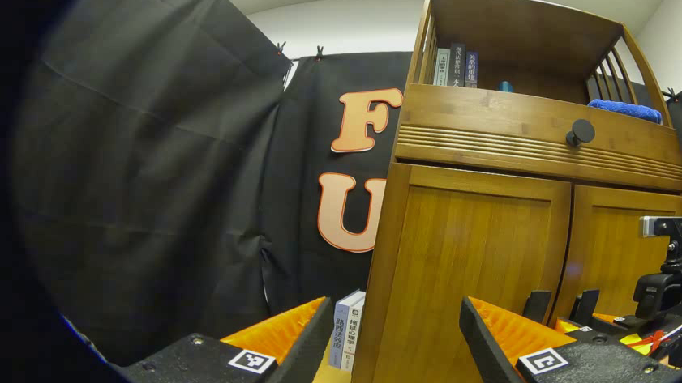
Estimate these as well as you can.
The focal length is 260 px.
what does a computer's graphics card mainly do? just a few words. renders images for the display
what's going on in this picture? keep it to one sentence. a gripper with orange-lined fingers is in front of a wooden cabinet, with black cloth and big letters hanging behind it.
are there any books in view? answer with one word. yes
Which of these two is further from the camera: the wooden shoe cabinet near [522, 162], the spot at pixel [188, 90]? The spot at pixel [188, 90]
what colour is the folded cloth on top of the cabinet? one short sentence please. the folded cloth is blue.
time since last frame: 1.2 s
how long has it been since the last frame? 1.2 s
